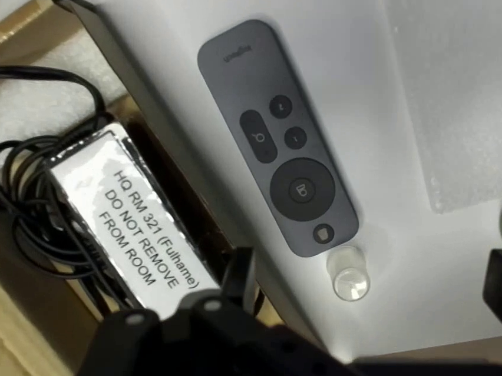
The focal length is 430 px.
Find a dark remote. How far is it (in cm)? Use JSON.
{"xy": [245, 69], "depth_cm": 24.2}
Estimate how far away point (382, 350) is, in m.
0.293
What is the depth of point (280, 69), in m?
0.241
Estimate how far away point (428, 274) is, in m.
0.277
